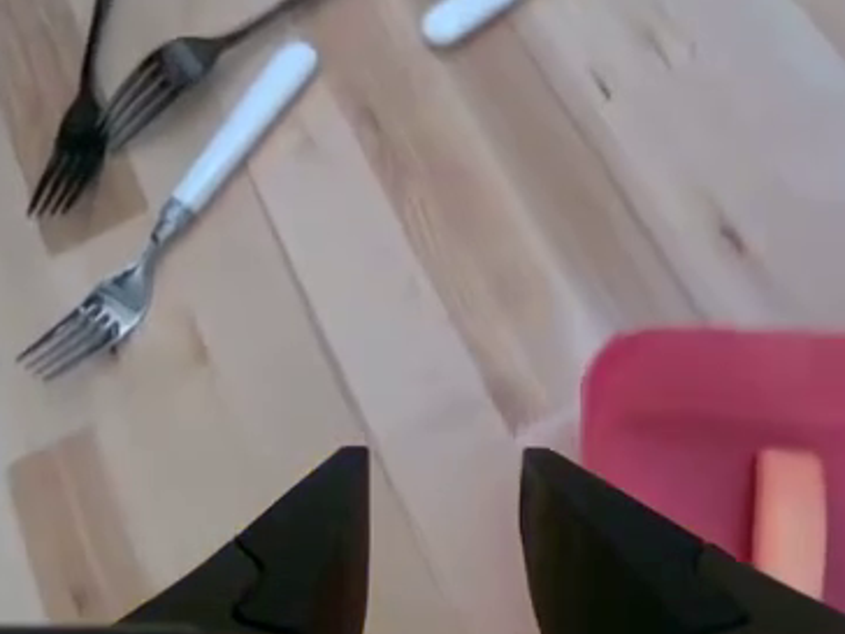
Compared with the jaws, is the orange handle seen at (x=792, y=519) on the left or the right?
Right for the orange handle seen at (x=792, y=519).
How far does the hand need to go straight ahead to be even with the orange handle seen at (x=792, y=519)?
96mm in the pointing direction.
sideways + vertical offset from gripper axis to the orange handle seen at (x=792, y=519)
It's 114mm to the right and 70mm down in the gripper's frame.
